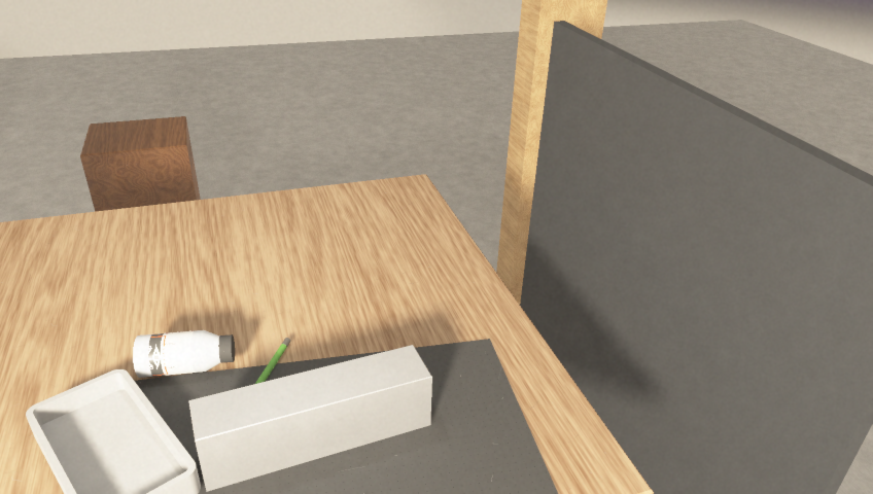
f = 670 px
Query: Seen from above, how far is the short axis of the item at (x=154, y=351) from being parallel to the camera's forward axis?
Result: 10°
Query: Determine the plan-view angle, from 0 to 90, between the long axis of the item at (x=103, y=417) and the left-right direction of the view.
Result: 47°
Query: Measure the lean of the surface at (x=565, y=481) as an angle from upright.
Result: 90°
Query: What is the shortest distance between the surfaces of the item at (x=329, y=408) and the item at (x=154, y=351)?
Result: 98 mm
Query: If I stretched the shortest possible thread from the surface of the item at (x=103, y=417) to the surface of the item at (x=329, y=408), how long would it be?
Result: 4 mm
